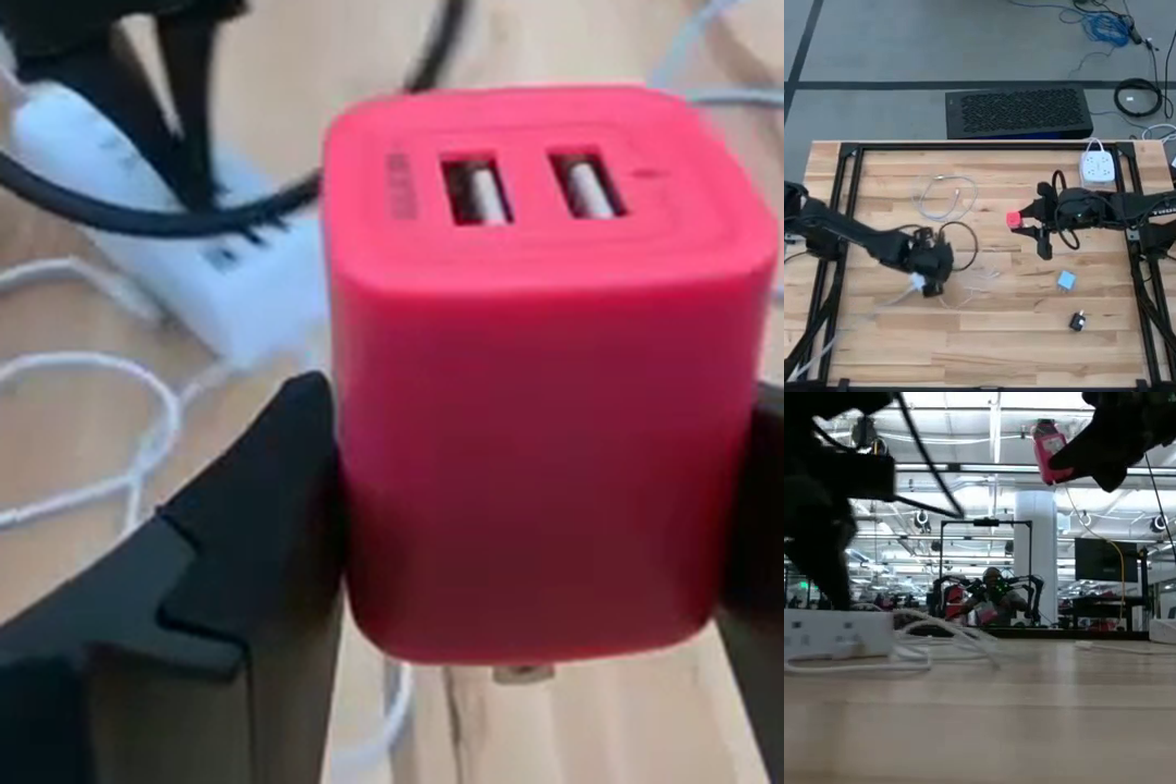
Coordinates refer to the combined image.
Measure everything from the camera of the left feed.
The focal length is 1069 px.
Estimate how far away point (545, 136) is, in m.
0.088
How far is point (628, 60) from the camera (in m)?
0.470
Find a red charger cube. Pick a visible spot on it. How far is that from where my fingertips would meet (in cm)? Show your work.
Where the fingertips would meet: at (488, 419), depth: about 10.9 cm
Red charger cube: at (545, 351), depth: about 7.6 cm
Ahead = object depth - fingertip depth = 7.6 - 10.9 = -3.3 cm
Right of the fingertips: about 0.1 cm
Down from the fingertips: about -1.0 cm
Total distance = sqrt(ahead^2 + right^2 + down^2) = sqrt((-3.3)^2 + 0.1^2 + (-1.0)^2) = 3.4 cm
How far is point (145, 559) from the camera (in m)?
0.067
